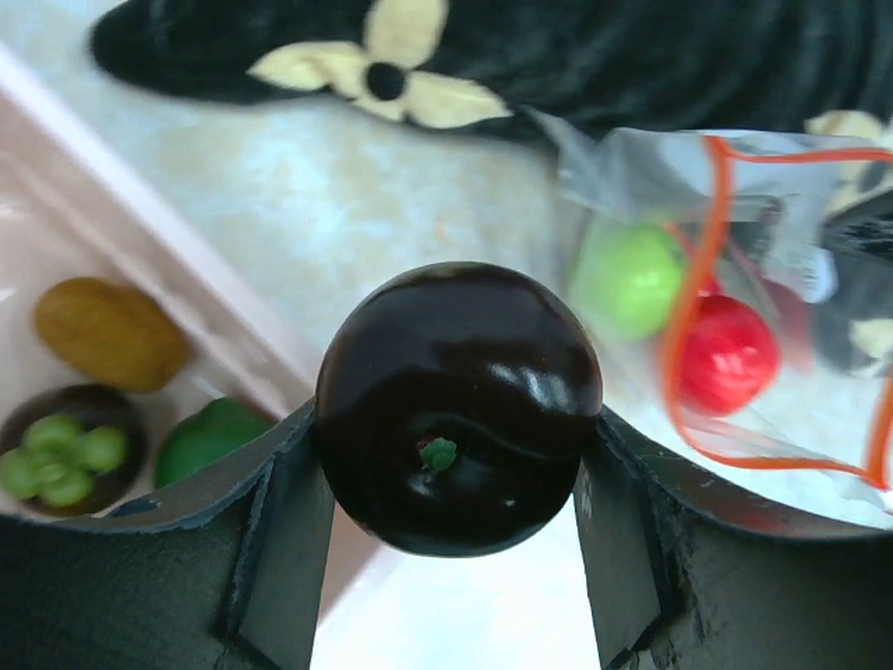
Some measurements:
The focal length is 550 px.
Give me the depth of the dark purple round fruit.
It's about 11 centimetres away.
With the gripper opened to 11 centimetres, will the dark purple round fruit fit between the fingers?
yep
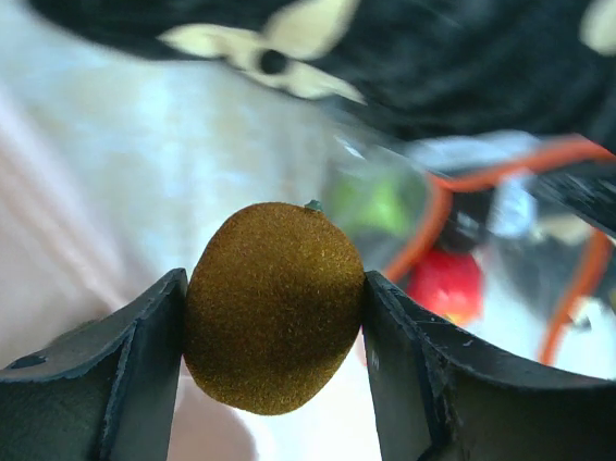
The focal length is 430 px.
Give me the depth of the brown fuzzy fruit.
It's about 12 centimetres away.
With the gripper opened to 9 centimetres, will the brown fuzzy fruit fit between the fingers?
yep
